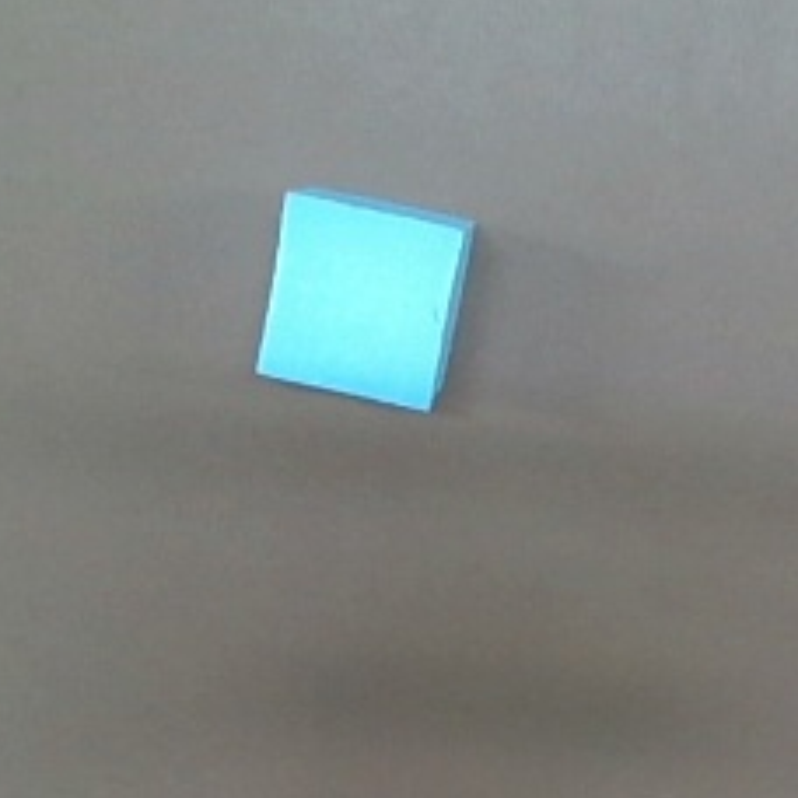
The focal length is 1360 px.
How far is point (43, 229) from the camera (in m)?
0.495
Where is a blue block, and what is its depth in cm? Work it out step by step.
Location: (369, 274)
Endpoints: (343, 394), (381, 206)
Size in pixels = √((381 - 343)² + (394 - 206)²) = 192 px
Real size ≈ 6.4 cm
Distance = focal length · real size / size in pixels = 1360 · 6.4 / 192 = 45.3 cm
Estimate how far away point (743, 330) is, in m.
0.512
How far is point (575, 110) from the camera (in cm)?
48.5
